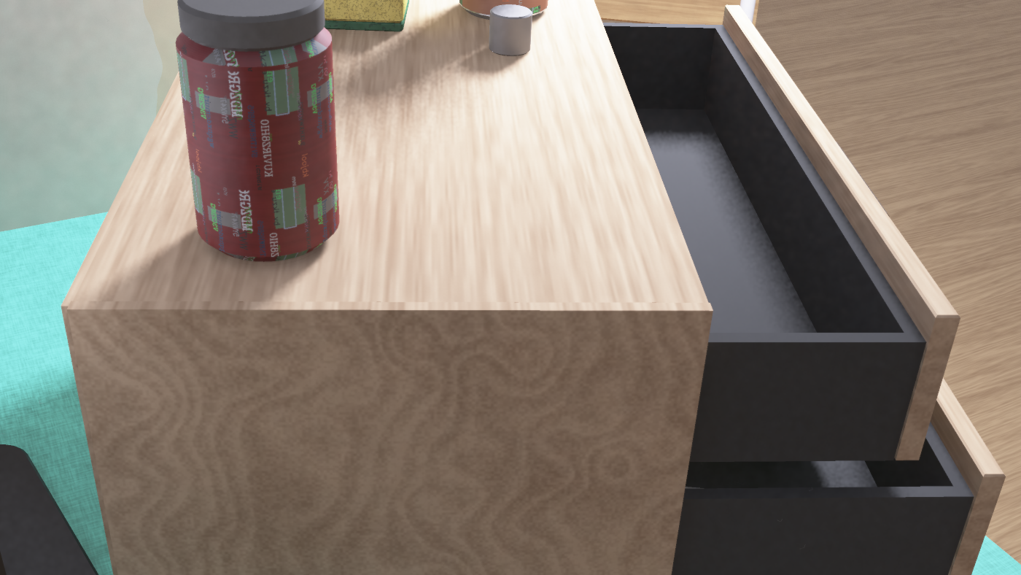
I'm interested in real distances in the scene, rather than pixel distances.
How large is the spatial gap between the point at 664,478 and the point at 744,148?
1.126 ft

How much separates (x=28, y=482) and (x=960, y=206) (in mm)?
2525

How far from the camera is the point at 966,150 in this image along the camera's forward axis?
10.308 feet

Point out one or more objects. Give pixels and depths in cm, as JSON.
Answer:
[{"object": "jar", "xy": [259, 125], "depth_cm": 49.4}]

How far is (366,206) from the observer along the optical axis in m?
0.59

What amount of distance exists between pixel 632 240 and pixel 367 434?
0.16 m

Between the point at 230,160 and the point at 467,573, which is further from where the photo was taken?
the point at 467,573

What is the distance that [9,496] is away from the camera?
0.81m

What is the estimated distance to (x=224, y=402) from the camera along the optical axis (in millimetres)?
526

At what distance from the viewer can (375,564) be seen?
585mm

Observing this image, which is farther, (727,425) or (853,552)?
(853,552)

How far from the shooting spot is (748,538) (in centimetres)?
60.7

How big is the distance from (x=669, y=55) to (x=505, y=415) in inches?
18.85

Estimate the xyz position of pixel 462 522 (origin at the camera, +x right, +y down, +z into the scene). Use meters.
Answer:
(-0.024, 0.117, 0.574)

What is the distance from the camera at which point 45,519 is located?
2.601ft

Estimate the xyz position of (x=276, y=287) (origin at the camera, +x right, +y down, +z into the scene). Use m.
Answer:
(-0.105, 0.000, 0.517)

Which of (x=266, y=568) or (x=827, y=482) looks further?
(x=827, y=482)

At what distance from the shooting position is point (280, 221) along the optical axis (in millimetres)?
521
